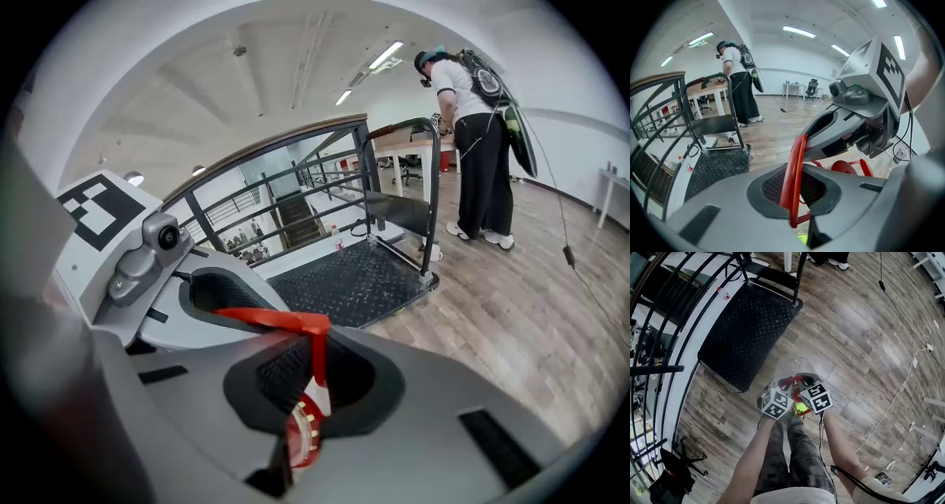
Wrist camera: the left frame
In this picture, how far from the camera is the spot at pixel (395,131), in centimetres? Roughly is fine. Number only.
49

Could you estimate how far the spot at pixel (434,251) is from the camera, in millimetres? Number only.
862

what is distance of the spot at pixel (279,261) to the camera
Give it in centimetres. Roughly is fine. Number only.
120

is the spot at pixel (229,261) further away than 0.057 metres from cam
yes

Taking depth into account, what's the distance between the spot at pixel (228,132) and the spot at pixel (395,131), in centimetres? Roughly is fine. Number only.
680

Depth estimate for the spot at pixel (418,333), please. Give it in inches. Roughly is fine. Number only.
23

